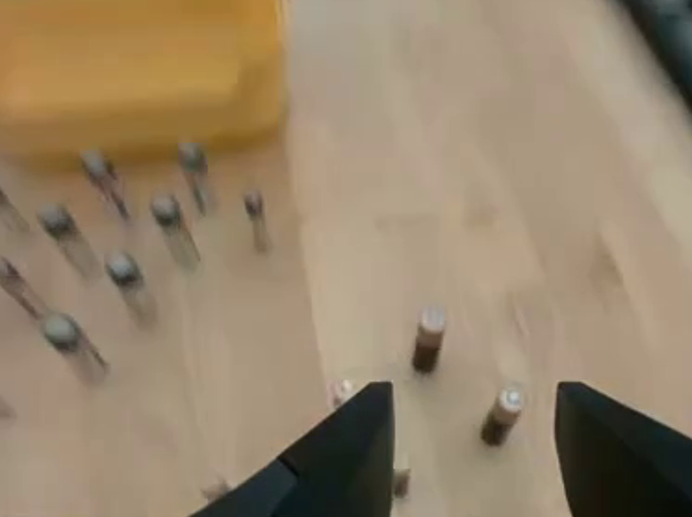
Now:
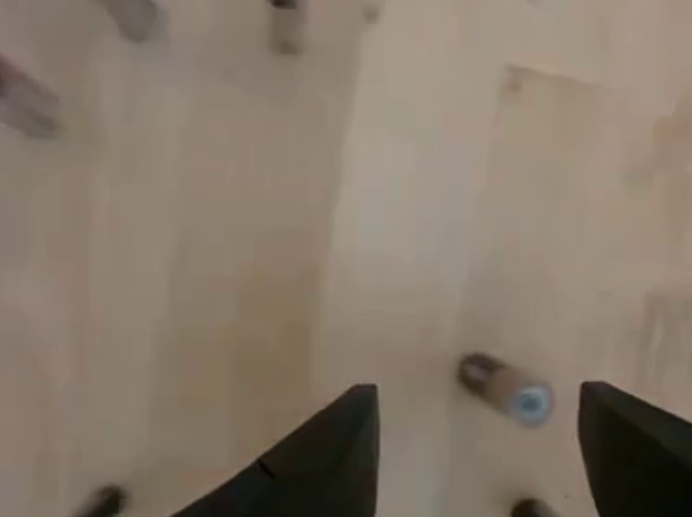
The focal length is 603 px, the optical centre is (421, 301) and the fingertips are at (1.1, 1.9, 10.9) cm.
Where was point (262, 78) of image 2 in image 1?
[256, 271]
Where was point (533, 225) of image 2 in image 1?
[421, 280]
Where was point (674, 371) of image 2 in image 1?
[539, 329]
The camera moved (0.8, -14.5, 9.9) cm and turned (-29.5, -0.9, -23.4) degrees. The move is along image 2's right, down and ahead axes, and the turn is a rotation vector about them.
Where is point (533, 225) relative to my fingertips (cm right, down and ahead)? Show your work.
Match in image 1: (421, 280)
Lens distortion: small
With the camera's turn undone = (421, 280) rotated by (29.5, 0.9, 23.4) degrees = (512, -54)
Shift in y = -54 - 225 = -279 px
Pixels from centre = -54 - 301 = -355 px
Depth = (focal length · move down - pixels from centre · move ahead) / shift = (603 · (-14.5) - (-355) · 9.9) / (-279) = (-8743.5 - (-3514.5)) / (-279) = -5229 / (-279) = 18.7 cm
Right of the camera = (x - centre x) · depth / focal length = (533 - 421) · 18.7 / 603 = 3.5 cm
Down from the camera = (y - centre y) · depth / focal length = (225 - 301) · 18.7 / 603 = -2.4 cm
From the fingertips = (right, down, depth) - fingertips = (3.5, -2.4, 18.7) - (1.1, 1.9, 10.9) = (2.4, -4.3, 7.8) cm
Between the fingers? no
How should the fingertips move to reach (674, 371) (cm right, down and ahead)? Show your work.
Match in image 1: (539, 329)
Lens distortion: small
With the camera's turn undone = (539, 329) rotated by (29.5, 0.9, 23.4) degrees = (605, 60)
Shift in y = 60 - 371 = -311 px
Pixels from centre = 60 - 301 = -241 px
Depth = (focal length · move down - pixels from centre · move ahead) / shift = (603 · (-14.5) - (-241) · 9.9) / (-311) = (-8743.5 - (-2385.9)) / (-311) = -6357.6 / (-311) = 20.4 cm
Right of the camera = (x - centre x) · depth / focal length = (674 - 421) · 20.4 / 603 = 8.6 cm
Down from the camera = (y - centre y) · depth / focal length = (371 - 301) · 20.4 / 603 = 2.4 cm
From the fingertips = (right, down, depth) - fingertips = (8.6, 2.4, 20.4) - (1.1, 1.9, 10.9) = (7.5, 0.5, 9.5) cm
Between the fingers? no
